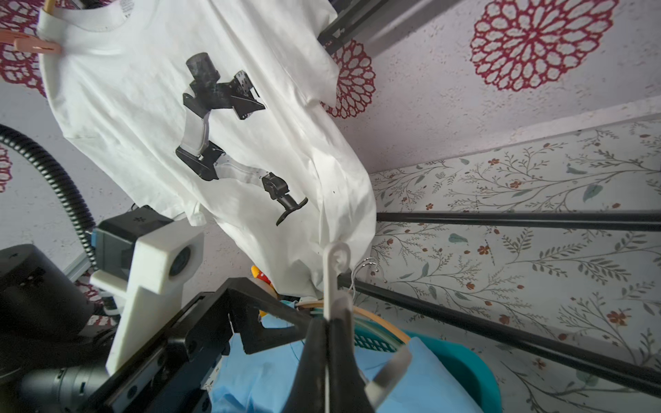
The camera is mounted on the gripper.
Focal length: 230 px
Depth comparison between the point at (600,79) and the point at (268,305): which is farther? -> Of the point at (600,79) and the point at (268,305), the one farther from the camera is the point at (600,79).
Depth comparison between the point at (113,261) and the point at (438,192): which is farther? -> Of the point at (113,261) and the point at (438,192), the one farther from the camera is the point at (438,192).
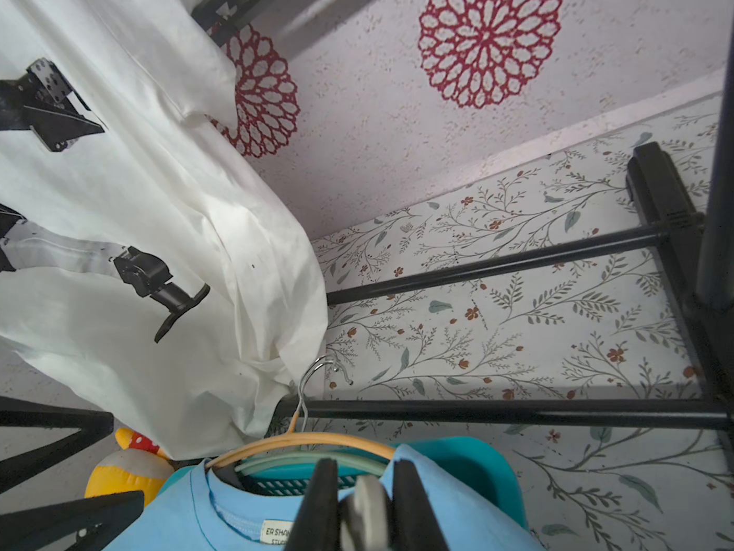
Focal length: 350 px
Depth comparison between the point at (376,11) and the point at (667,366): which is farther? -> Of the point at (376,11) and the point at (667,366), the one farther from the camera is the point at (376,11).
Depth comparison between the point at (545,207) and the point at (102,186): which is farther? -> Of the point at (545,207) and the point at (102,186), the one farther from the camera is the point at (545,207).
